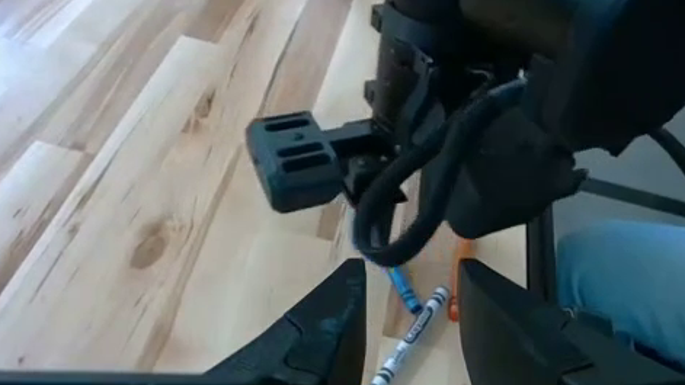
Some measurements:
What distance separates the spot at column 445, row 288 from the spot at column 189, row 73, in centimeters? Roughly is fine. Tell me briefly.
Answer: That's roughly 27 cm.
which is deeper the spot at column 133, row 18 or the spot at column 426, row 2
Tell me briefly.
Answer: The farther one is the spot at column 133, row 18.
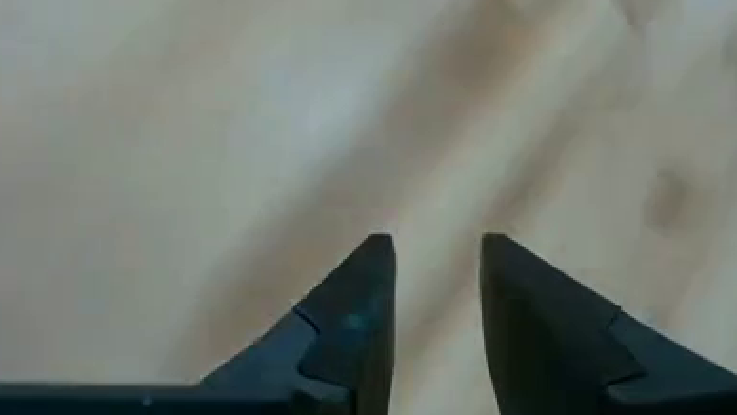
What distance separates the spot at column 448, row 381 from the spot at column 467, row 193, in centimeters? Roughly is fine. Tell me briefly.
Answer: That's roughly 8 cm.
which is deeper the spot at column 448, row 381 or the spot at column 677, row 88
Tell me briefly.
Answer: The farther one is the spot at column 677, row 88.
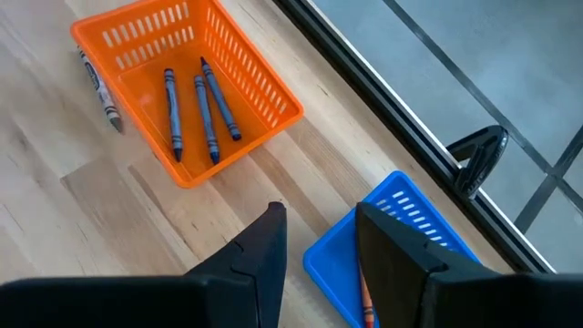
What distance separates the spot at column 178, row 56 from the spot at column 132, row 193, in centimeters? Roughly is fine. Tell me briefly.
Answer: That's roughly 14 cm.
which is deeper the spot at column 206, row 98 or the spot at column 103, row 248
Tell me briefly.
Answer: The farther one is the spot at column 206, row 98.
